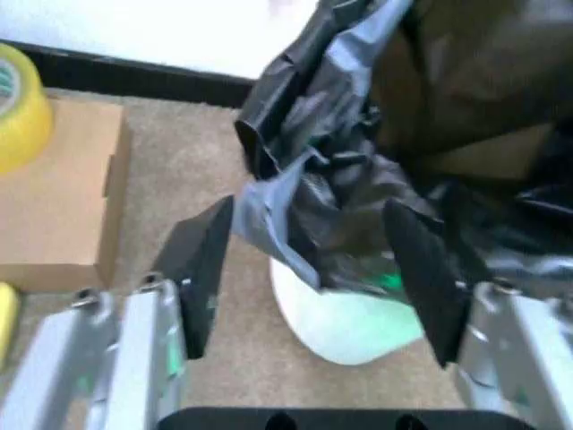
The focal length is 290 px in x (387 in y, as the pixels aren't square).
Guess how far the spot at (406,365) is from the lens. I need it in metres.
approx. 0.421 meters
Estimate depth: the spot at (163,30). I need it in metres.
approx. 0.428 meters
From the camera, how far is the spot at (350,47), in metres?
approx. 0.154 meters
